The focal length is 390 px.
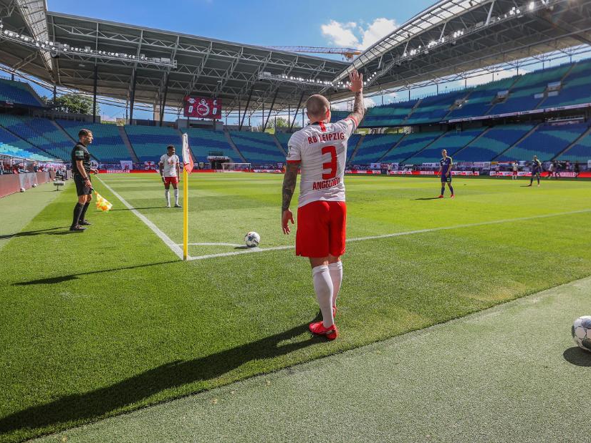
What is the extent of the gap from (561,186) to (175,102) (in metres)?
66.0

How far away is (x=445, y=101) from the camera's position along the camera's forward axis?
67257 millimetres

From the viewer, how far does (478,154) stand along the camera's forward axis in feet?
171

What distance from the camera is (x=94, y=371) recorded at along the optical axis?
2.79m

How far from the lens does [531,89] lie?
182 ft

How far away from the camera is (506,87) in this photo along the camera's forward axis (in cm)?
5945

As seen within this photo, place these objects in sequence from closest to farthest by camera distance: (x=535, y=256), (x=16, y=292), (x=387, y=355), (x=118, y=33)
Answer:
(x=387, y=355) → (x=16, y=292) → (x=535, y=256) → (x=118, y=33)

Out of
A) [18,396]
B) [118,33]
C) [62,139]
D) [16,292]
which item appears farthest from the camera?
[62,139]

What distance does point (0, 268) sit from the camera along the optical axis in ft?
18.2

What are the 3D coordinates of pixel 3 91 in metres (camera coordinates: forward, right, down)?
(53.12, -39.09, -17.41)

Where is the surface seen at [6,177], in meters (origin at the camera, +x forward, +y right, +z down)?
(19.11, -13.92, -2.11)

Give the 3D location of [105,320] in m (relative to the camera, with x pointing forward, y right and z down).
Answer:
(3.73, -1.79, 0.93)

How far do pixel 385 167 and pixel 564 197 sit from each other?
138ft

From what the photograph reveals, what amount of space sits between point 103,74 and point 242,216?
56.3 metres

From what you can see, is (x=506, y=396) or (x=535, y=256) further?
(x=535, y=256)

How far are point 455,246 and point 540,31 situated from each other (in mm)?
48712

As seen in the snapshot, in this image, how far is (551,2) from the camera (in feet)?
115

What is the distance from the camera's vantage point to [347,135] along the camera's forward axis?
3.64 m

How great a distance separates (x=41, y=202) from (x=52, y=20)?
35.9 meters

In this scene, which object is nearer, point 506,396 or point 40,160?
point 506,396

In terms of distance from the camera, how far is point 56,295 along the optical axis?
14.4 ft

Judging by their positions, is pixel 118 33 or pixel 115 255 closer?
pixel 115 255

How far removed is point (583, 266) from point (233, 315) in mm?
5012
